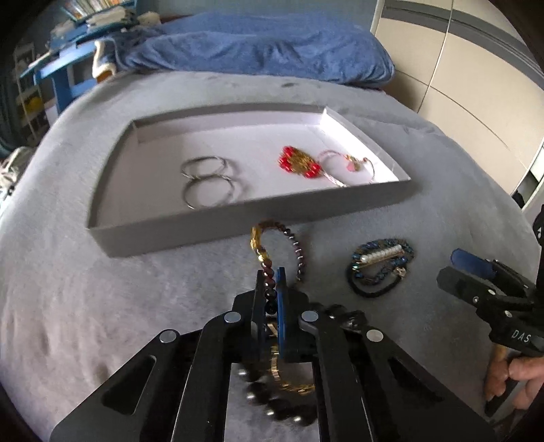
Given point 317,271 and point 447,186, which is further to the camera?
point 447,186

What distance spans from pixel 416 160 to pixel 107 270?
46.7 cm

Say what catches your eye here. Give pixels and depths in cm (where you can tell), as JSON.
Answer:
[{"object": "thin pink bracelet", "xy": [351, 167]}, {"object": "blue blanket", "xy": [258, 51], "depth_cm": 63.3}, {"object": "grey plush bedspread", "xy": [68, 289]}, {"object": "blue beaded bracelet", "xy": [382, 263]}, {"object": "shallow grey cardboard tray", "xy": [217, 227], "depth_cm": 13.8}, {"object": "black elastic band", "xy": [370, 290]}]

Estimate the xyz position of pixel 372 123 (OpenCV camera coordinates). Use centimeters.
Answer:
(23.3, -23.4, 40.4)

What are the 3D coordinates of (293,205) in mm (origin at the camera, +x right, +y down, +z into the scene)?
(15, -13, 147)

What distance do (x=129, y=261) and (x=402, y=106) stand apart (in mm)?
1050

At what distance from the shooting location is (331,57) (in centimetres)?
67.6

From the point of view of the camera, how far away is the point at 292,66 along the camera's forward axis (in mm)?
687

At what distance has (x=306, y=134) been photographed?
277 millimetres

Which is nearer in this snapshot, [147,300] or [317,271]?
[147,300]

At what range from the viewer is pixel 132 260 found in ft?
0.420

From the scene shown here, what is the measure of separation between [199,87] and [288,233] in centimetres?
46.8

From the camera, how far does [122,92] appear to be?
389 mm

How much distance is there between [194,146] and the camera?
0.226 m

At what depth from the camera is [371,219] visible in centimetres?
18.8

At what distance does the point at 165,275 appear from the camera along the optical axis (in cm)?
12.7

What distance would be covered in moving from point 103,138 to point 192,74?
0.496m

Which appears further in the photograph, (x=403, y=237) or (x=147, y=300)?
(x=403, y=237)
